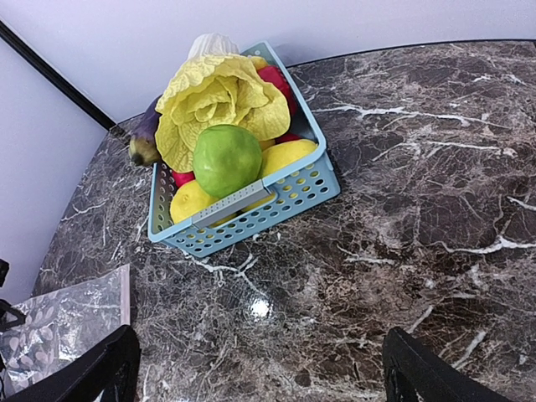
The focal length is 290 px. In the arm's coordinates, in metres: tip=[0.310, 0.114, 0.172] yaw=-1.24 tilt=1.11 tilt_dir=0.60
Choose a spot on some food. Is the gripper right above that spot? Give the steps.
Food: at (228, 154)
Going straight down, the gripper lands at: (353, 357)
Offset right in the picture ~ -0.063 m
Offset up in the picture ~ 0.165 m
Picture right, in the arm's axes = (cos(yaw), sin(yaw)) = (cos(-1.24), sin(-1.24)) = (0.325, -0.946)
Picture up, in the arm's axes = (-sin(yaw), cos(yaw)) = (0.946, 0.325)
Move = offset right * picture right + offset up * picture up = -0.063 * (0.325, -0.946) + 0.165 * (0.946, 0.325) = (0.136, 0.113) m
New position = tip + move = (0.310, 0.114) + (0.136, 0.113) = (0.446, 0.227) m
Length of the move = sqrt(0.136**2 + 0.113**2) = 0.177 m
Lined up (within 0.02 m)? 0.177 >= 0.02, so no
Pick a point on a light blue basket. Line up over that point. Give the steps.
Light blue basket: at (306, 183)
Going straight down, the gripper lands at: (353, 357)
Offset right in the picture ~ -0.014 m
Offset up in the picture ~ 0.158 m
Picture right, in the arm's axes = (cos(yaw), sin(yaw)) = (cos(-1.24), sin(-1.24)) = (0.325, -0.946)
Picture up, in the arm's axes = (-sin(yaw), cos(yaw)) = (0.946, 0.325)
Move = offset right * picture right + offset up * picture up = -0.014 * (0.325, -0.946) + 0.158 * (0.946, 0.325) = (0.145, 0.065) m
New position = tip + move = (0.310, 0.114) + (0.145, 0.065) = (0.455, 0.179) m
Length of the move = sqrt(0.145**2 + 0.065**2) = 0.159 m
Lined up to begin with (within 0.02 m)? 0.159 >= 0.02, so no
